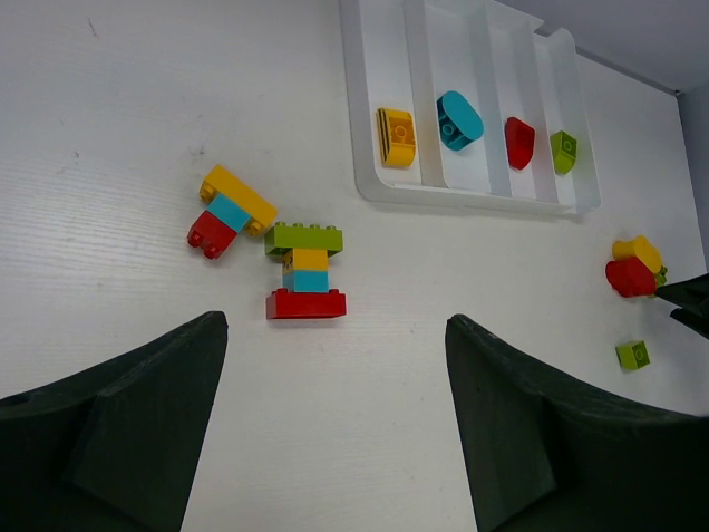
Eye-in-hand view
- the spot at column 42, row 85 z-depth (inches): 13.1
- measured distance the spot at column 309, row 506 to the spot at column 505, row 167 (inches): 16.4
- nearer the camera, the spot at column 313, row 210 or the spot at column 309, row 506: spot at column 309, row 506
